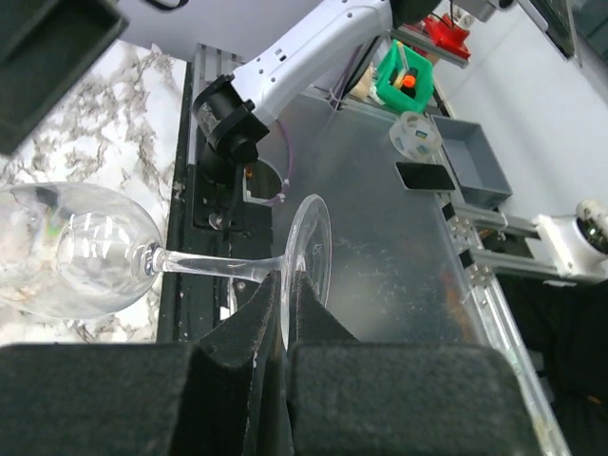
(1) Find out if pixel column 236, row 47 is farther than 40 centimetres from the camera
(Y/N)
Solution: Y
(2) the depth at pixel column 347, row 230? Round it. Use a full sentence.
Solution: From the look of it, pixel column 347, row 230 is 62 centimetres from the camera.
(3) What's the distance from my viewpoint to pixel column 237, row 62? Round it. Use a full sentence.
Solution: Pixel column 237, row 62 is at a depth of 74 centimetres.
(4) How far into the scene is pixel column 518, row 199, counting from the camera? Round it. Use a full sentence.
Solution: The distance from the camera to pixel column 518, row 199 is 236 centimetres.
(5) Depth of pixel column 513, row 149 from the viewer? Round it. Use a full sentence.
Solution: From where the picture was taken, pixel column 513, row 149 is about 241 centimetres away.
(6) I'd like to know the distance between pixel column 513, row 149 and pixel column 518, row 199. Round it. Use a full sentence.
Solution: The estimated distance from pixel column 518, row 199 to pixel column 513, row 149 is 34 centimetres.
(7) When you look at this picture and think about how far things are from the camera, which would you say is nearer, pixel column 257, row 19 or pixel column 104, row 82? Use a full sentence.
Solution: Weighing pixel column 257, row 19 against pixel column 104, row 82 for camera distance, the nearer is pixel column 104, row 82.
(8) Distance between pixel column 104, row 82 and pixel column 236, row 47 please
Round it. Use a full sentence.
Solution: From pixel column 104, row 82 to pixel column 236, row 47 it is 27 centimetres.
